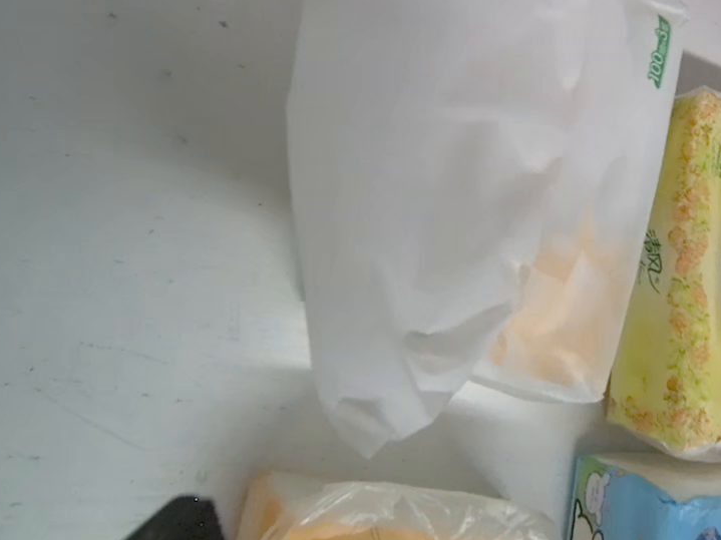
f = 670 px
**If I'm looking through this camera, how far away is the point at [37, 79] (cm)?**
20.1 cm

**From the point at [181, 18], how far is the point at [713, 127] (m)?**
0.186 m

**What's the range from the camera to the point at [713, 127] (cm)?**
23.1 cm

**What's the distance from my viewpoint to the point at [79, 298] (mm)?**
208 mm

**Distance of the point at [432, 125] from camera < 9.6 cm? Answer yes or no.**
no

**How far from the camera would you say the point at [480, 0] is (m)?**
0.178 m

